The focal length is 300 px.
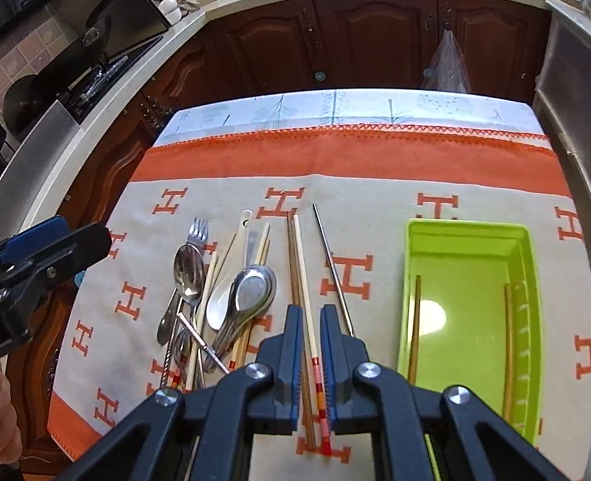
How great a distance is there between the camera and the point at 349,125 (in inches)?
14.74

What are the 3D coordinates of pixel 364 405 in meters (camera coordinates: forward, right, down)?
(0.070, 0.019, 0.045)

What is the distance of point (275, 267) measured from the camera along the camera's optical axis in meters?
0.297

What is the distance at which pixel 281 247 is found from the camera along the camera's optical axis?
12.06 inches

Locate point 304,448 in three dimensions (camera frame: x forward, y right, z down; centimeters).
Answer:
(20.3, 0.5, 17.6)

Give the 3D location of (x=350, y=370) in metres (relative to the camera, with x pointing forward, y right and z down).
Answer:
(0.082, 0.016, 0.039)

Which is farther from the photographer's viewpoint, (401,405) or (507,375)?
(507,375)

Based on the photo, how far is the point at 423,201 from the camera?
0.288 metres

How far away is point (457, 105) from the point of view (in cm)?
35.3

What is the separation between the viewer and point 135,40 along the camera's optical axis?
2.418 feet

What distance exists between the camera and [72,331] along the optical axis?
329mm

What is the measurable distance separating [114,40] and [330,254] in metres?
1.114

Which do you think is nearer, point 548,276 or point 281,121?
point 548,276

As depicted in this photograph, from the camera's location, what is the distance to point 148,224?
1.249 ft

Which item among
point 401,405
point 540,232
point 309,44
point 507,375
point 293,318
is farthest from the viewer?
point 309,44

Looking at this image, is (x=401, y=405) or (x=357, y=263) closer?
(x=401, y=405)

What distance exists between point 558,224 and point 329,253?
0.266 metres

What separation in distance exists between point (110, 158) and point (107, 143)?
3.4 cm

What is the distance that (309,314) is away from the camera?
0.260 m

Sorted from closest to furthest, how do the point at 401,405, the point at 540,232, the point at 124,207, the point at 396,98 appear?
1. the point at 401,405
2. the point at 540,232
3. the point at 396,98
4. the point at 124,207

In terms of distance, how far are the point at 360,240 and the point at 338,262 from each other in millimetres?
32

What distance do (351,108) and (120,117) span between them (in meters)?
0.497

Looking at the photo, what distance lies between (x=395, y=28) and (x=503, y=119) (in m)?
0.571
